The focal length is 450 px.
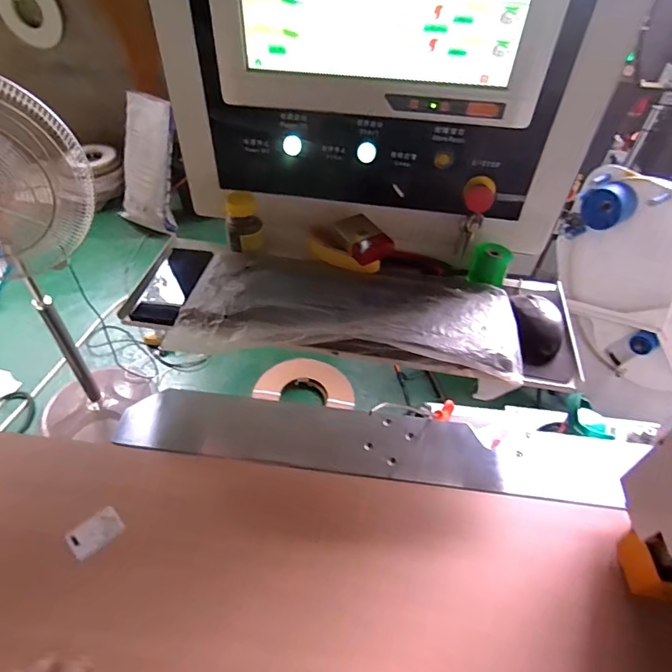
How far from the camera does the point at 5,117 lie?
3.578ft

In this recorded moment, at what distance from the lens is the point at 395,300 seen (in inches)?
25.33

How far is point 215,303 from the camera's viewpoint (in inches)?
24.45

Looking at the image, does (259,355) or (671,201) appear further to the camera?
(259,355)

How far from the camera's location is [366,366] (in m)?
1.942

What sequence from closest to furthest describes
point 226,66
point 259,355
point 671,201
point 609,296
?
point 226,66, point 671,201, point 609,296, point 259,355

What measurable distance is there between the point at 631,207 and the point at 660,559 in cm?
120.4

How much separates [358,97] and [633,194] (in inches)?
45.28

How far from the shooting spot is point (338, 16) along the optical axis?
1.854 feet

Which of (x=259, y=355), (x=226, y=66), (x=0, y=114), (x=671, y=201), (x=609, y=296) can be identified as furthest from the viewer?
(x=259, y=355)

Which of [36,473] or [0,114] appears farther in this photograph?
[0,114]

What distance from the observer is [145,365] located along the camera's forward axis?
1.881 metres

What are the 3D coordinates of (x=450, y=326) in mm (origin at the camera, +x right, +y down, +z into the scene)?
(148, -12, 591)

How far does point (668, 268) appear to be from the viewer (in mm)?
1357

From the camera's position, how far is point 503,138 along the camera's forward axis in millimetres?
870

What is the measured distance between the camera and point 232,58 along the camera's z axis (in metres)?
0.614

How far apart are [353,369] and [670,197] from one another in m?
1.199

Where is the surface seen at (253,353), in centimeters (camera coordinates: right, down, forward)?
(-38.3, 8.1, 207.1)

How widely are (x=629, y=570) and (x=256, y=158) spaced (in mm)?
761

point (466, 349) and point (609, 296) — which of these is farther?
point (609, 296)

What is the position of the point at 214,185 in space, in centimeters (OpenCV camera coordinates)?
(-20.3, -25.1, 75.2)

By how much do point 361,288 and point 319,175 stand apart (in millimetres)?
198

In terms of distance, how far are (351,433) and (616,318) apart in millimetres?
1284
